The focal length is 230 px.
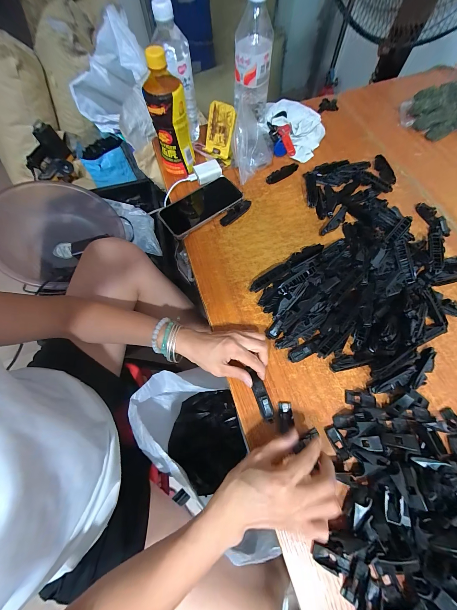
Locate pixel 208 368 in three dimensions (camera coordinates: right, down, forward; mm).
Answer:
(-29, 89, 329)

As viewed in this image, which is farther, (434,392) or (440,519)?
(434,392)

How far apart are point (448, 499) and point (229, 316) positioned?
35.2cm

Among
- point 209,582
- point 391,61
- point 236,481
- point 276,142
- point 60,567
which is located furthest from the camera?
point 391,61

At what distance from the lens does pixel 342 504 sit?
11.51 inches

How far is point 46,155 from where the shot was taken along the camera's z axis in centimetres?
101.5

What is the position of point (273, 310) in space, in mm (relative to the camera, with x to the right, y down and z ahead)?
(74, 9, 381)

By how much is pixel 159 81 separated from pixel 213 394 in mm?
748

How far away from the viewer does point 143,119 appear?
2.326 ft

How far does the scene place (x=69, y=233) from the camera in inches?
32.61

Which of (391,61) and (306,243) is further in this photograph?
(391,61)

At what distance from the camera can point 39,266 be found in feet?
2.60

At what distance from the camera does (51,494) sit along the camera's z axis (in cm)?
20.9

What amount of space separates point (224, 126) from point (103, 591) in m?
0.71

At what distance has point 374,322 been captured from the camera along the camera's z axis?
0.35m

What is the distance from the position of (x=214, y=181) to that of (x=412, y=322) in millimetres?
448

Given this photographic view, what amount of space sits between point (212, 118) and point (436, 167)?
0.49 m

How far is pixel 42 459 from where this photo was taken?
20.3 cm

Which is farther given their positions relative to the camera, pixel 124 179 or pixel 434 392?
pixel 124 179

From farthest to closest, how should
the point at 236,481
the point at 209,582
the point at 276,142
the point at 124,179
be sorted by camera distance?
the point at 124,179 > the point at 276,142 > the point at 209,582 > the point at 236,481

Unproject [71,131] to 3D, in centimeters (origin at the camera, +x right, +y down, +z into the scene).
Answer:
(-73.9, -82.0, 110.5)

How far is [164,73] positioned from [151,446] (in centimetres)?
61.5

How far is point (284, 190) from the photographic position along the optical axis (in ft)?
1.63
